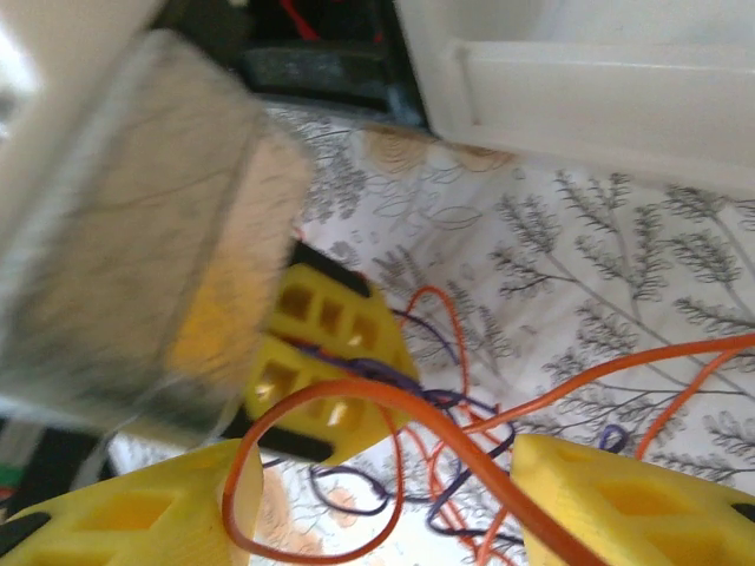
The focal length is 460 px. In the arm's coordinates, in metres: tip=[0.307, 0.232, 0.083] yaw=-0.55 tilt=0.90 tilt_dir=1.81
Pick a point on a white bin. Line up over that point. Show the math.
White bin: at (590, 83)
Where the gripper would land: (525, 419)
Error right in the image: about 0.039 m
Error up in the image: about 0.077 m
Image right, in the arm's axes = (cos(yaw), sin(yaw)) = (cos(-0.55), sin(-0.55)) = (0.853, -0.523)
Image up, in the arm's axes = (-sin(yaw), cos(yaw)) = (0.523, 0.853)
Move = error right * image right + error up * image up = 0.039 * (0.853, -0.523) + 0.077 * (0.523, 0.853) = (0.074, 0.045) m
Goal = tip + move = (0.307, 0.232) + (0.074, 0.045) = (0.381, 0.277) m
Distance to move = sqrt(0.074^2 + 0.045^2) = 0.087 m
Lined up before moving (within 0.02 m)? 0.087 >= 0.02, so no
